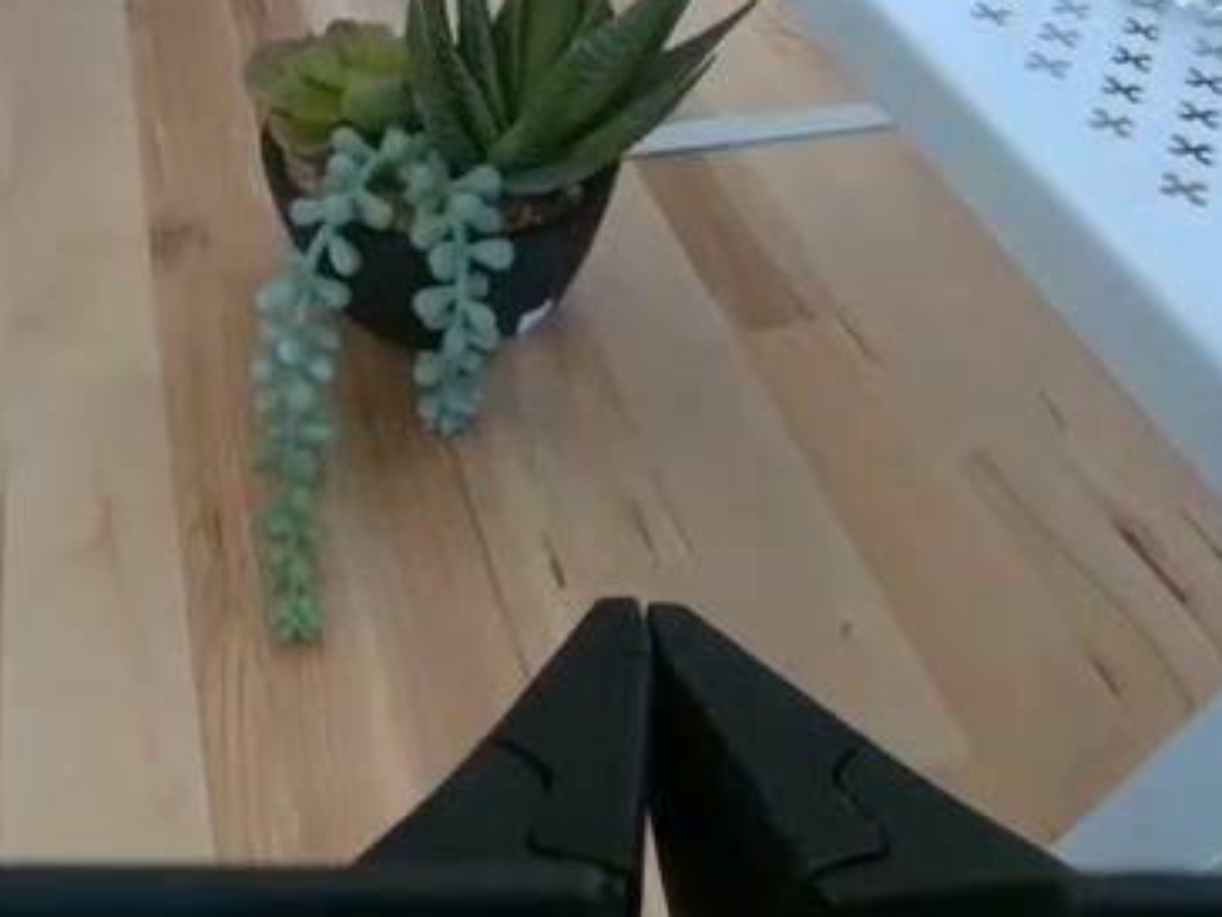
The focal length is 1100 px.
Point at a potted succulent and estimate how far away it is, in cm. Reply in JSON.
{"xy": [454, 129], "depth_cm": 27.2}
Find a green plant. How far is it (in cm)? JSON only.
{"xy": [552, 78], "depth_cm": 26.3}
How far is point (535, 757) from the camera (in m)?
0.072
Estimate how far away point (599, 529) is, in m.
0.297
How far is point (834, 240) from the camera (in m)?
0.386
